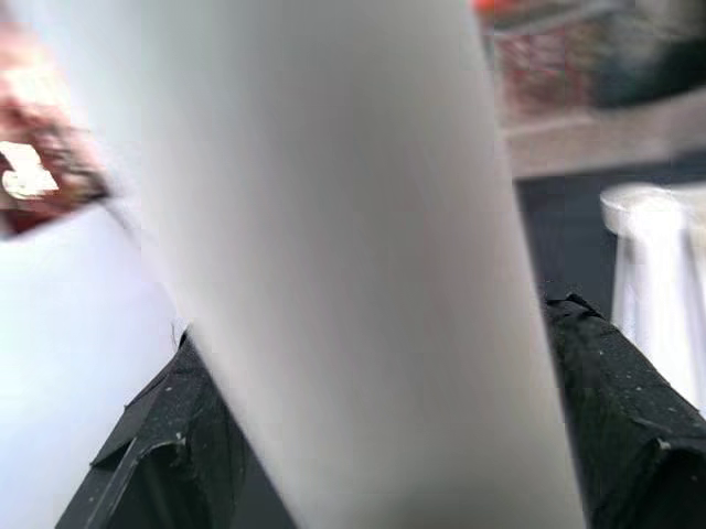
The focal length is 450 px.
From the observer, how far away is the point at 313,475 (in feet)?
0.19

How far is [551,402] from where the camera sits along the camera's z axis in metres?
0.07

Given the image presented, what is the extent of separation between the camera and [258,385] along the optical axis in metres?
0.06

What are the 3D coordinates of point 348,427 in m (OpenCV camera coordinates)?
(-0.001, 0.021, 0.057)

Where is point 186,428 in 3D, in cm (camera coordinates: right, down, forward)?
(-2.3, 2.3, 6.1)

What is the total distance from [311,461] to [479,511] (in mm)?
25

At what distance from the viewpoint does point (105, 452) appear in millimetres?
61

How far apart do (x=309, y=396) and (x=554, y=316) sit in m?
0.04

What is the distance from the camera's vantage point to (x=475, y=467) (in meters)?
0.06

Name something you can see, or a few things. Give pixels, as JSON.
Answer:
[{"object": "leg", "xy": [343, 266]}]

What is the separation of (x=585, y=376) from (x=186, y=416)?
6.0cm

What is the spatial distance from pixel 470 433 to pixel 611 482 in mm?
22

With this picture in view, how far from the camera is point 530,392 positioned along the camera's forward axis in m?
0.07

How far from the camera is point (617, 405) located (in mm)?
62

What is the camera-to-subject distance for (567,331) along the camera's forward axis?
0.240 ft
